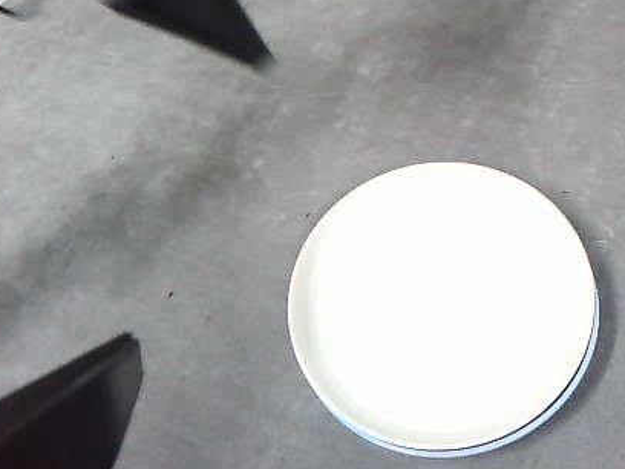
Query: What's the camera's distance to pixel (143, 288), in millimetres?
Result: I'd say 566 mm.
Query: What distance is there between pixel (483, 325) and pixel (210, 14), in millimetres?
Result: I'd say 263 mm.
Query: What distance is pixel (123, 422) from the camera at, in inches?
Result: That's 4.9 in.
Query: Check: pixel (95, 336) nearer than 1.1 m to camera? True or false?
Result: true
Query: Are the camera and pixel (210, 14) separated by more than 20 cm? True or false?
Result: true
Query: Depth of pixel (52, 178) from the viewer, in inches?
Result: Pixel (52, 178) sits about 26.4 in away.
